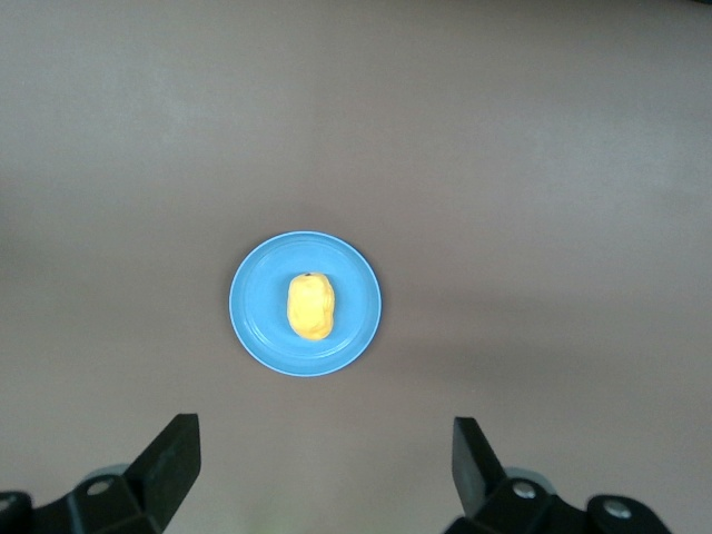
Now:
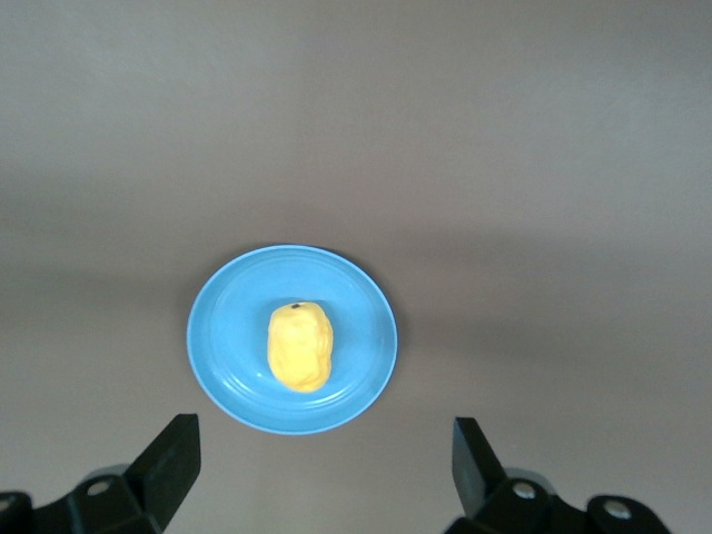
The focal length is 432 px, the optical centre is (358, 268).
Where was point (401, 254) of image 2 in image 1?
[382, 240]
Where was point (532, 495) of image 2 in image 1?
on the gripper
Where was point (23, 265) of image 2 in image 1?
[113, 249]
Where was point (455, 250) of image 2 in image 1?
[421, 238]
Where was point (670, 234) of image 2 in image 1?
[573, 225]
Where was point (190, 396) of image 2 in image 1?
[227, 350]
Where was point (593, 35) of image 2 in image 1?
[507, 91]
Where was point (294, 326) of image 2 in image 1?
[307, 287]
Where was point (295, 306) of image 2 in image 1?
[307, 274]
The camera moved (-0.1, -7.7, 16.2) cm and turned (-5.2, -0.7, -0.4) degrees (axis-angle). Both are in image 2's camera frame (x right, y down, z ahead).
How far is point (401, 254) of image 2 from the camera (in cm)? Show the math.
Match in image 1: (382, 240)
Lens distortion: small
With the camera's turn undone = (382, 240) rotated by (5.2, 0.7, 0.4) degrees = (388, 200)
Parallax in y = 200 - 254 = -54 px
Pixels from centre = 200 - 268 = -68 px
Depth = (focal length * move down - pixels from centre * move ahead) / parallax = (432 * (-7.7) - (-68) * 16.2) / (-54) = (-3326.4 - (-1101.6)) / (-54) = -2224.8 / (-54) = 41.2 cm
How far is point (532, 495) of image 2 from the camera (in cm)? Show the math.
Match in image 1: it moves with the camera, so can't triangulate
Depth by eye ~ 10.1 cm
